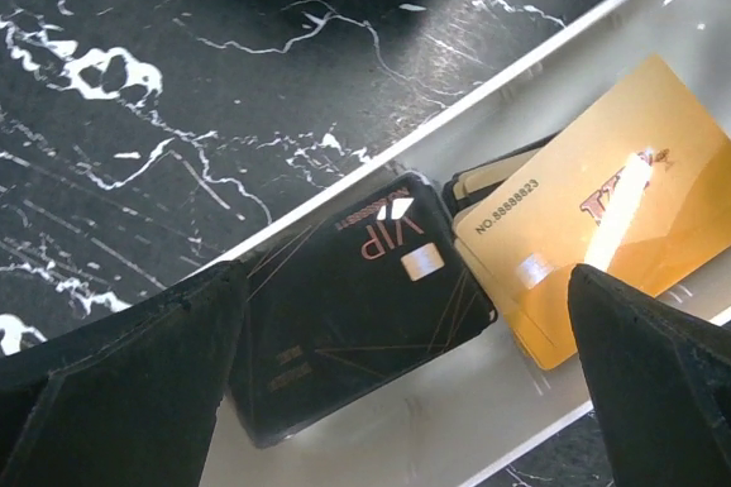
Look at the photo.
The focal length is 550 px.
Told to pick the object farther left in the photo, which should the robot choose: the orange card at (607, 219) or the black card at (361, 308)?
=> The black card
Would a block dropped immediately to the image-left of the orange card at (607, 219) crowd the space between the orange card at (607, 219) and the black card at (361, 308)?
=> Yes
